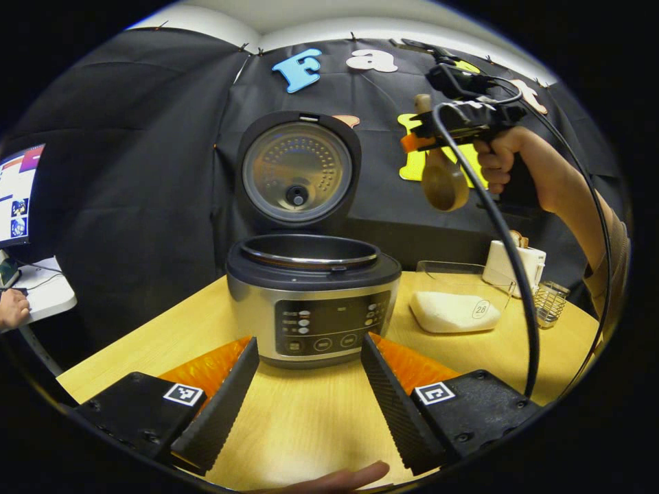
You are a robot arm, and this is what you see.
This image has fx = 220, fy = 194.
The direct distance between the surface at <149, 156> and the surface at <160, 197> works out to 19 cm.
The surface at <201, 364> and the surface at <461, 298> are 35 cm apart.
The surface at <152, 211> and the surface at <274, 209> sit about 55 cm from each other.
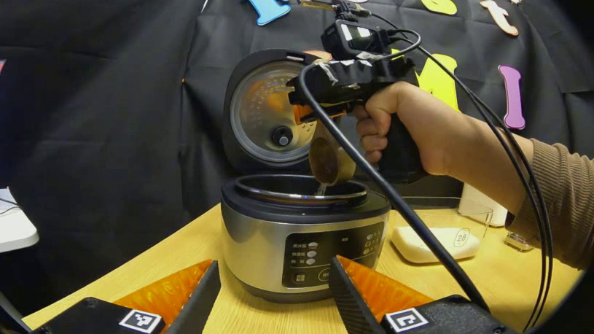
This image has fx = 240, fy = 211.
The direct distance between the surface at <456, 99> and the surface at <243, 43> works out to 82 cm.
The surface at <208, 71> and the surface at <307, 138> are 60 cm apart.
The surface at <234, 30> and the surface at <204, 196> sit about 77 cm from each other.
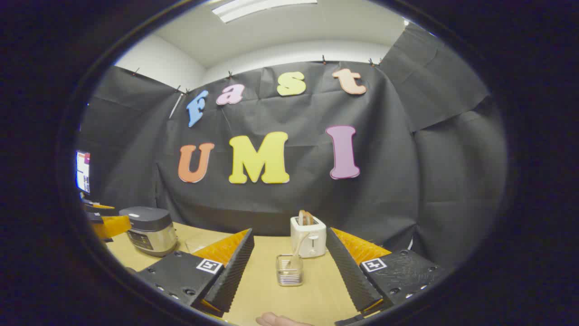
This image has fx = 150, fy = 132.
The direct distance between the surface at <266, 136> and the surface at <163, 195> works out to 97 cm.
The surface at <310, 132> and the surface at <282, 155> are 20 cm apart.
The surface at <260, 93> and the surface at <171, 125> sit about 88 cm from each other.
